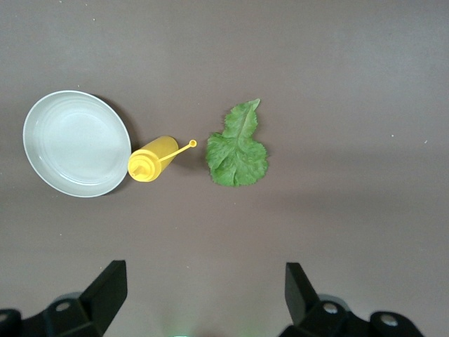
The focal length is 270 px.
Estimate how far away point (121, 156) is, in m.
0.514
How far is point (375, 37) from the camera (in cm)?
45.5
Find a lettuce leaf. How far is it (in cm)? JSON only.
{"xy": [238, 147], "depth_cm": 49.6}
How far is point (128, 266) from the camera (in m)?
0.592
